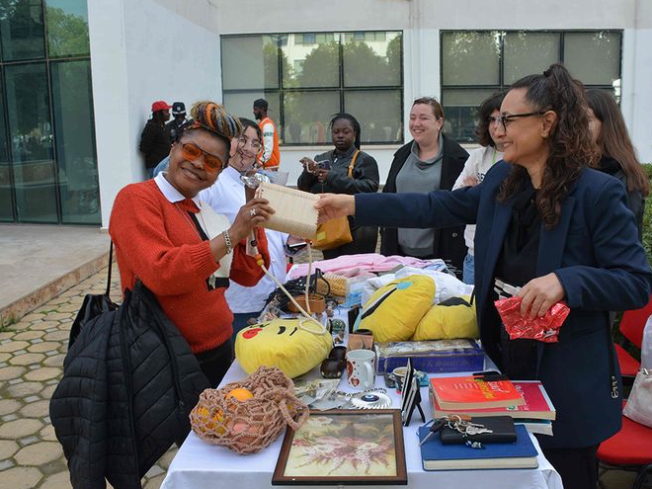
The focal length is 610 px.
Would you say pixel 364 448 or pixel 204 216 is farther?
pixel 204 216

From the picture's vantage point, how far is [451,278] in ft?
9.47

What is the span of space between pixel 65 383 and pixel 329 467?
1.03 meters

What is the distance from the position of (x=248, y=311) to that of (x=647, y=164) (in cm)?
1064

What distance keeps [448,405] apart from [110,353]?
3.66 feet

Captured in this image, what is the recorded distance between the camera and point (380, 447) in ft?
5.40

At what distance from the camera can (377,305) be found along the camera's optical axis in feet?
8.04

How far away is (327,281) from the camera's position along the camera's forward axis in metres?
3.12

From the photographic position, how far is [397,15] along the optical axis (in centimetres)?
1200

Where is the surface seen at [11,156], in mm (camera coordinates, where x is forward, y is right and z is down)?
(10034, -5040, -1411)

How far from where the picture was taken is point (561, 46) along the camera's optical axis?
39.6 ft

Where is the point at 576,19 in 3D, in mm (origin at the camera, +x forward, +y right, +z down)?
(11860, 4904, -4409)

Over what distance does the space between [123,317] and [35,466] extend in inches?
69.9

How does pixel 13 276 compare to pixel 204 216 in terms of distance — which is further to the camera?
pixel 13 276

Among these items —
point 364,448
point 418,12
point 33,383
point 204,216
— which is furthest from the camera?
point 418,12

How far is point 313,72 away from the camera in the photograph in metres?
12.4

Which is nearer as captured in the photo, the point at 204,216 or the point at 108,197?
the point at 204,216

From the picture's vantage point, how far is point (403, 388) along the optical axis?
1930mm

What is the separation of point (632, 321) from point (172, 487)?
2.77 metres

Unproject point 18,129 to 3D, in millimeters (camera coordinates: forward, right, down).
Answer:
(9894, -4863, -1814)

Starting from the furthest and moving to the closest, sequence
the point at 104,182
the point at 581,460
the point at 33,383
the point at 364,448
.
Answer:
the point at 104,182 → the point at 33,383 → the point at 581,460 → the point at 364,448

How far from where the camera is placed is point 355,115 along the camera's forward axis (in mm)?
12449

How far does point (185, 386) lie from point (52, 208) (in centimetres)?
887
